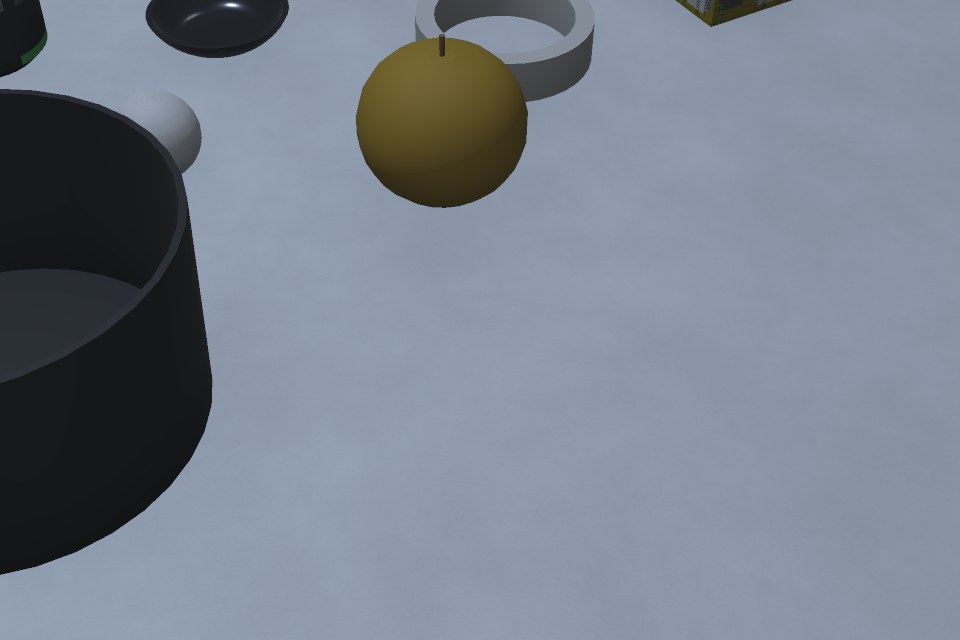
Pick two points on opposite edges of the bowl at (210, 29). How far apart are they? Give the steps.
Physical span ≈ 6.8 cm
Endpoints: (150, 29), (278, 29)
Span in pixels = 278 − 150 = 128 px
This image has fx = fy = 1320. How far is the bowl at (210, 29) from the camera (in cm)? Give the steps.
Distance = focal length × physical span / span in pixels = 1320 × 6.8 / 128 = 70.1 cm
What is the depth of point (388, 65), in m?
0.592
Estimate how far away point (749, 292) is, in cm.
58.7
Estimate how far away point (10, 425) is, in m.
0.424
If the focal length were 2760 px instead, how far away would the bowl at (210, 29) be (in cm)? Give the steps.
Distance = focal length × physical span / span in pixels = 2760 × 6.8 / 128 = 146.6 cm
